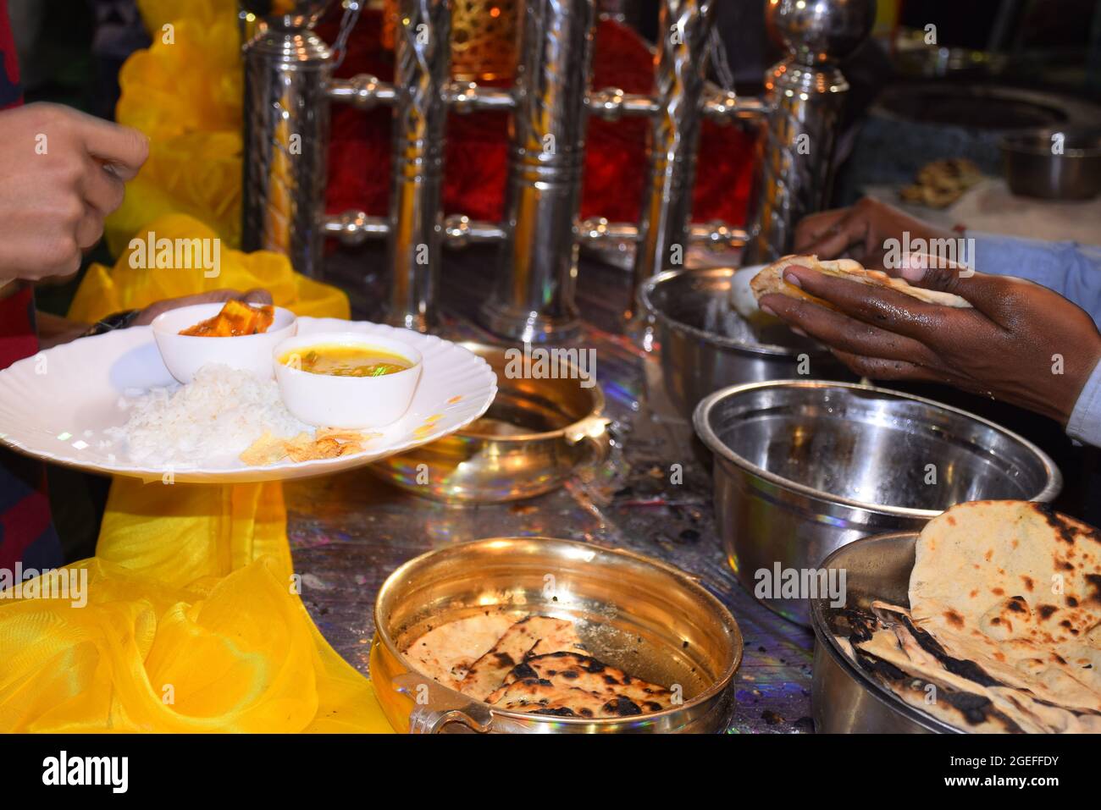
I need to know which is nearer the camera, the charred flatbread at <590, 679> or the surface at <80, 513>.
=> charred flatbread at <590, 679>
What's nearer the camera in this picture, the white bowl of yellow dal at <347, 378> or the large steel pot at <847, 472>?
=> white bowl of yellow dal
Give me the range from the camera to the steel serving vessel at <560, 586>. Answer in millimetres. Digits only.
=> 1169
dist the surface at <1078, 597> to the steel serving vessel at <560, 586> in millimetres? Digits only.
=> 334
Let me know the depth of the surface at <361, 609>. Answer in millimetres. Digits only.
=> 1186
